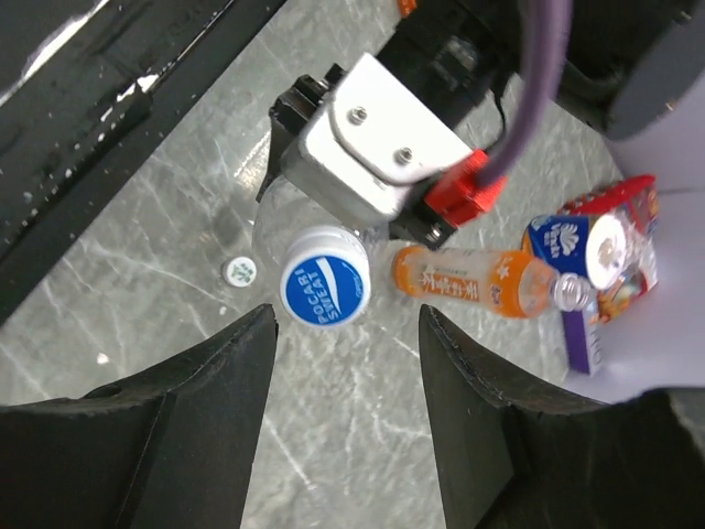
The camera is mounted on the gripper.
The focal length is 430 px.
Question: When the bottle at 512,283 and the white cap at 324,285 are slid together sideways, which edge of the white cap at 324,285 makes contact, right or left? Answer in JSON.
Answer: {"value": "right"}

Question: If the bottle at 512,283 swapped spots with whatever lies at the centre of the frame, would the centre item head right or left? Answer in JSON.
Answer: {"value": "right"}

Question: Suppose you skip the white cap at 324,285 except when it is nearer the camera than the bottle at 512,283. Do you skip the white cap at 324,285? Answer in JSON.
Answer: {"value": "no"}

